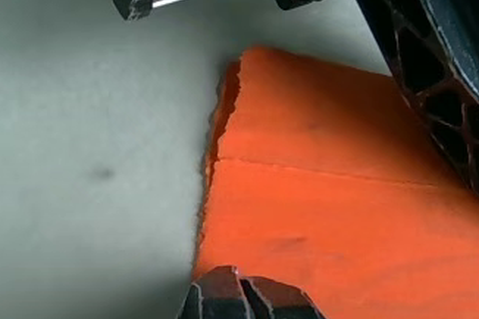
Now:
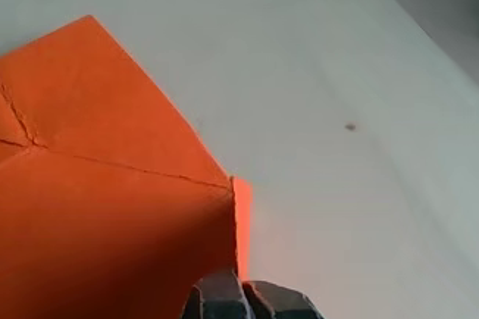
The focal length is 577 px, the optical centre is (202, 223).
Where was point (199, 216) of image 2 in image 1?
out of view
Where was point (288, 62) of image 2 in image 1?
out of view
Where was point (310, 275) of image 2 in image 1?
out of view
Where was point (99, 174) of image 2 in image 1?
out of view
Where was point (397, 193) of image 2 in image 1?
out of view
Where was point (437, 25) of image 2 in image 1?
out of view
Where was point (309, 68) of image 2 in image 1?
out of view
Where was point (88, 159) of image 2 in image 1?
out of view
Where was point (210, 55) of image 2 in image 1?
out of view
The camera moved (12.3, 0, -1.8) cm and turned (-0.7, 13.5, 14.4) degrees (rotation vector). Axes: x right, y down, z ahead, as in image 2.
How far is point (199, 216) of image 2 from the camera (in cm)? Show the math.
Match in image 1: out of view, so can't triangulate
Estimated depth: about 15.0 cm
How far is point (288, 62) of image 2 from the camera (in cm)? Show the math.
Match in image 1: out of view, so can't triangulate
Estimated depth: about 20.3 cm
